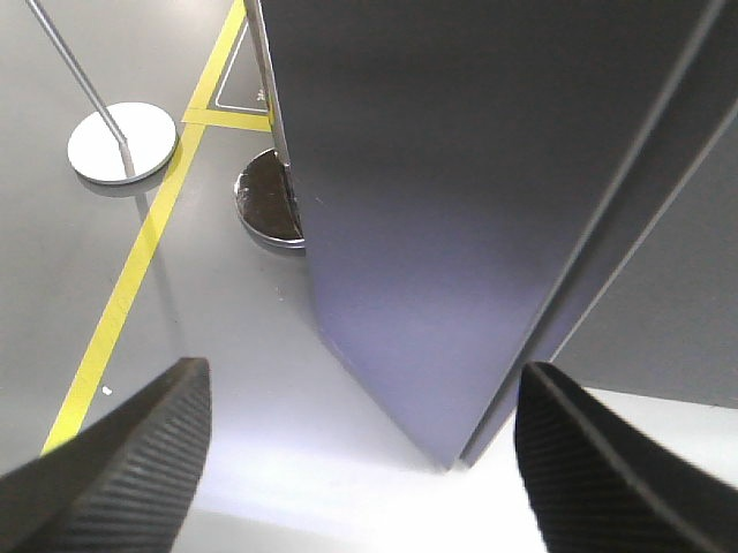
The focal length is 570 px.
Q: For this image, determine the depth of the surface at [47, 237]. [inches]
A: The depth is 53.9 inches.
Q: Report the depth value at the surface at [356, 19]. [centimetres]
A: Maybe 40.5 centimetres.
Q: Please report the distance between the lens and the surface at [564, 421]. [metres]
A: About 0.108 metres from the camera.
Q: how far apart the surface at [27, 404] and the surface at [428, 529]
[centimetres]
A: Looks like 82.6 centimetres.
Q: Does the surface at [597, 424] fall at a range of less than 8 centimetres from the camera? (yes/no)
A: no
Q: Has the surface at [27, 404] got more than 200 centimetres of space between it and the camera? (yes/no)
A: no
